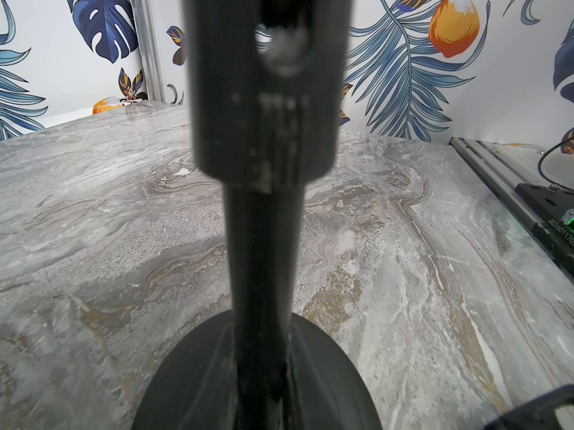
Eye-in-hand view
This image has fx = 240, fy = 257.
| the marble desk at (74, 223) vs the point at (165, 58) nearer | the marble desk at (74, 223) |
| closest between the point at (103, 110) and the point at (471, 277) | the point at (471, 277) |
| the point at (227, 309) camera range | 15.9 cm |
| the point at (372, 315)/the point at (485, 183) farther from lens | the point at (485, 183) |
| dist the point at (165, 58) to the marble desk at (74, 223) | 54.1 cm |
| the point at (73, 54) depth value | 42.3 cm |
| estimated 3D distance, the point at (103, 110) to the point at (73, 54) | 11.1 cm |
